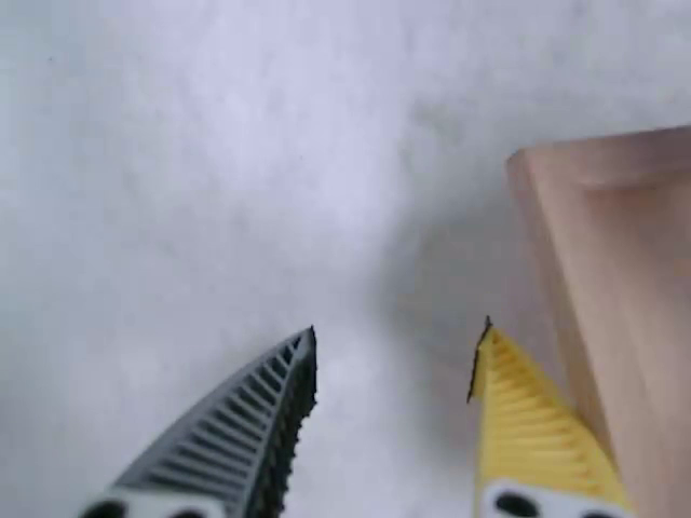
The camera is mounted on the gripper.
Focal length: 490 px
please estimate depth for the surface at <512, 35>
around 12.8 centimeters
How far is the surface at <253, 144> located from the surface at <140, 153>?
around 3.3 centimeters
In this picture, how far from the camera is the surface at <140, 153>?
around 13.9 centimeters
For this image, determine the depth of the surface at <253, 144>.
around 13.6 centimeters
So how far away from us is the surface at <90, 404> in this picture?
around 14.9 centimeters
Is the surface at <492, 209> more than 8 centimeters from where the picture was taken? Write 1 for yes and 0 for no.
1
